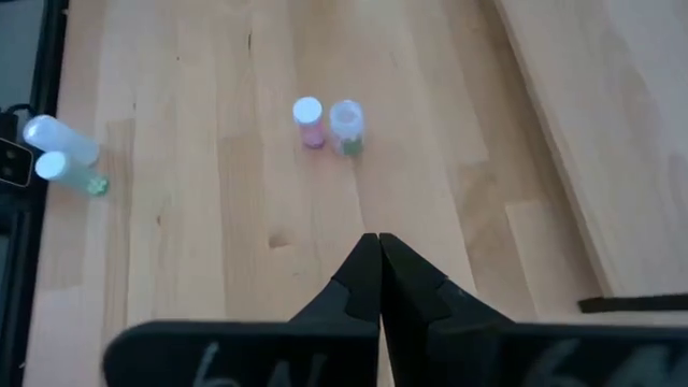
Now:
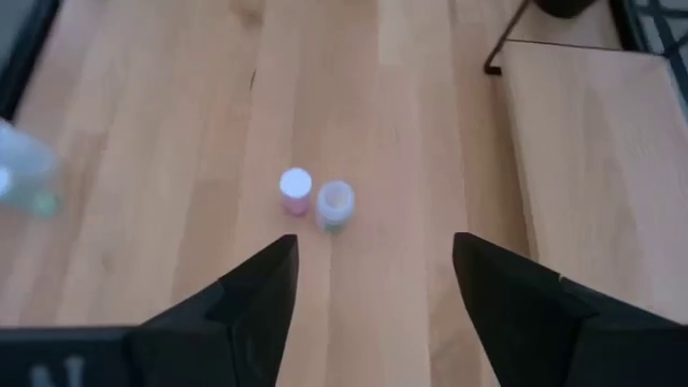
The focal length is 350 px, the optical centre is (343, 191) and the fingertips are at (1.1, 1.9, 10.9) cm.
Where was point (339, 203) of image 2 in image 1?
[350, 117]
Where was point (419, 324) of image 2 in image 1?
[450, 220]
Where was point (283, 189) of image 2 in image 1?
[296, 117]
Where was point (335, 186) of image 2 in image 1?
[344, 104]
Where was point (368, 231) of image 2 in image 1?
[384, 148]
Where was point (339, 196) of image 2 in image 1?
[348, 112]
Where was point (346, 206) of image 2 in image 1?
[357, 119]
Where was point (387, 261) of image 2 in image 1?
[408, 171]
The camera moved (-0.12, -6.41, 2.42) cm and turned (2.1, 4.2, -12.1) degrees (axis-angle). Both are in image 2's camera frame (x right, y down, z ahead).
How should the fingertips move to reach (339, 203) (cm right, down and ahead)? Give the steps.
In image 1: (350, 117)
Lens distortion: small
Without the rotation = (350, 117) rotated by (-2.1, -4.2, 12.1) degrees = (338, 131)
Shift in y = 131 − 203 = -72 px
Pixels from centre = 131 − 191 = -60 px
Depth = (focal length × move down − pixels from centre × move ahead) / shift = (350 × (-6.41) − (-60) × 2.42) / (-72) = (-2243.5 − (-145.2)) / (-72) = -2098.3 / (-72) = 29.1 cm
Right of the camera = (x − centre x) × depth / focal length = (339 − 343) × 29.1 / 350 = -0.3 cm
Down from the camera = (y − centre y) × depth / focal length = (203 − 191) × 29.1 / 350 = 1.0 cm
From the fingertips = (right, down, depth) − fingertips = (-0.3, 1.0, 29.1) − (1.1, 1.9, 10.9) = (-1.4, -0.9, 18.2) cm
Would closing now pinch that exact spot? no
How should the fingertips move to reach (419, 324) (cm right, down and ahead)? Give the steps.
In image 1: (450, 220)
Lens distortion: small
Without the rotation = (450, 220) rotated by (-2.1, -4.2, 12.1) degrees = (414, 251)
Shift in y = 251 − 324 = -73 px
Pixels from centre = 251 − 191 = 60 px
Depth = (focal length × move down − pixels from centre × move ahead) / shift = (350 × (-6.41) − 60 × 2.42) / (-73) = (-2243.5 − 145.2) / (-73) = -2388.7 / (-73) = 32.7 cm
Right of the camera = (x − centre x) × depth / focal length = (419 − 343) × 32.7 / 350 = 7.1 cm
Down from the camera = (y − centre y) × depth / focal length = (324 − 191) × 32.7 / 350 = 12.4 cm
From the fingertips = (right, down, depth) − fingertips = (7.1, 12.4, 32.7) − (1.1, 1.9, 10.9) = (6.0, 10.5, 21.8) cm
Would closing now pinch that exact spot? no
